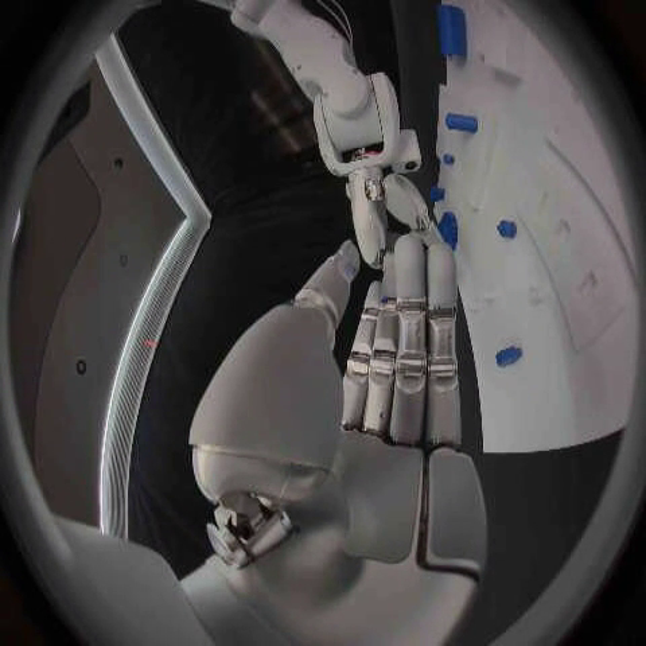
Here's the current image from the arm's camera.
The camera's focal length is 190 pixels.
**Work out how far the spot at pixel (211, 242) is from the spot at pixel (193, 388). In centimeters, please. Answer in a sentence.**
The distance is about 99.1 centimetres.

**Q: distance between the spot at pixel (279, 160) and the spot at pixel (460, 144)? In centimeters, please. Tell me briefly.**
Somewhere around 142.5 centimetres.

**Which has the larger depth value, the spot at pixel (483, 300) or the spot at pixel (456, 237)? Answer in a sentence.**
The spot at pixel (456, 237) is deeper.

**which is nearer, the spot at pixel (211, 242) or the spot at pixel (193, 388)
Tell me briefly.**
Should be the spot at pixel (193, 388).

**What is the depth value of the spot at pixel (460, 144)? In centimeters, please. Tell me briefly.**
Somewhere near 16.2 centimetres.

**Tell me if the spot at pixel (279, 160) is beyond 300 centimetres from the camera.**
No

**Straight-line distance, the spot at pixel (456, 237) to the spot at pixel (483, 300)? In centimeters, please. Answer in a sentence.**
I'd say 11.4 centimetres.

